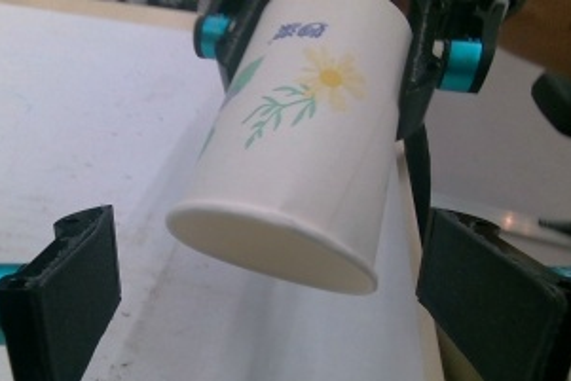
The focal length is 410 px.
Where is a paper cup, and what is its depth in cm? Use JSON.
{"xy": [277, 211], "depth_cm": 9.4}
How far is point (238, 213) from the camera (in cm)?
9.6
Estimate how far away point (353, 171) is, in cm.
10.3
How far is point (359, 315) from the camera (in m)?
0.224
